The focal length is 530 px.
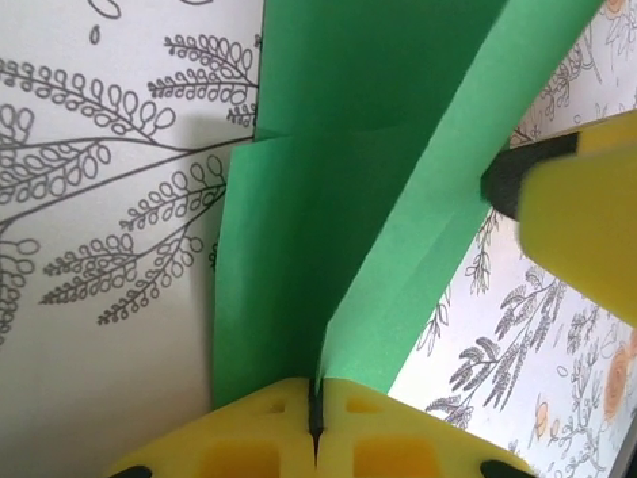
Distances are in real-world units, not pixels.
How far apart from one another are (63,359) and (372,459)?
0.140 ft

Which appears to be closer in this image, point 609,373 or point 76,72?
point 76,72

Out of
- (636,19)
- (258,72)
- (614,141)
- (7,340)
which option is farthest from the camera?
(636,19)

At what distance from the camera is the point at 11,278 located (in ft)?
0.197

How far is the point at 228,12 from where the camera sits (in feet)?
0.250

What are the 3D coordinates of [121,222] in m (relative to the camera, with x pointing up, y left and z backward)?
(0.002, 0.026, -0.069)

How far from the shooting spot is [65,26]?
6.0cm

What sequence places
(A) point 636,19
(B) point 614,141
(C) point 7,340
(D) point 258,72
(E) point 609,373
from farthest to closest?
(E) point 609,373
(A) point 636,19
(B) point 614,141
(D) point 258,72
(C) point 7,340

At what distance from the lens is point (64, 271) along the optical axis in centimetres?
6.4

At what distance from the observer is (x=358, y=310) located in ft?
0.325

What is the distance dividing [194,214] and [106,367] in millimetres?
24

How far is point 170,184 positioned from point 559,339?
17.8cm

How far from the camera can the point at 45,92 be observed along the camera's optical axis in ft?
0.196

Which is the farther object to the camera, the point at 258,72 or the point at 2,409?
the point at 258,72

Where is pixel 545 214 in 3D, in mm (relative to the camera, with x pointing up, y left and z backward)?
(4, -36, -84)

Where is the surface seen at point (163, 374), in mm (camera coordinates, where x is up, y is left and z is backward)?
(-20, 23, -77)

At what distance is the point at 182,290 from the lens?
3.05 inches

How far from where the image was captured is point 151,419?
7.7 cm

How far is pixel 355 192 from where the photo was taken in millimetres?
88

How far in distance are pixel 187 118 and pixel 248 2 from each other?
21 mm

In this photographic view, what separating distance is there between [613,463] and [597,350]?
0.095m

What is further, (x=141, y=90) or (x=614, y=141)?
(x=614, y=141)
